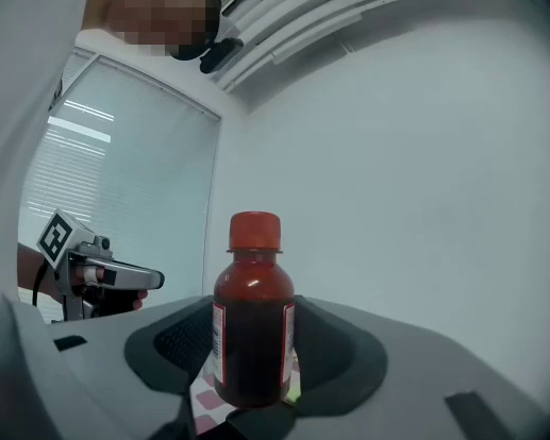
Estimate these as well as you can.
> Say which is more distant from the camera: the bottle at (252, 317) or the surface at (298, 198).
surface at (298, 198)
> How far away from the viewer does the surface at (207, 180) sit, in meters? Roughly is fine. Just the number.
1.00
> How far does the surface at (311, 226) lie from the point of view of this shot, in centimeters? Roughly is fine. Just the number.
85
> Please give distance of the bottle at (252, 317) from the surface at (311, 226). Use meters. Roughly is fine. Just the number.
0.80
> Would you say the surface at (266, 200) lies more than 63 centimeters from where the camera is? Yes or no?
Yes
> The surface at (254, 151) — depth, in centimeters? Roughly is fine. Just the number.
117
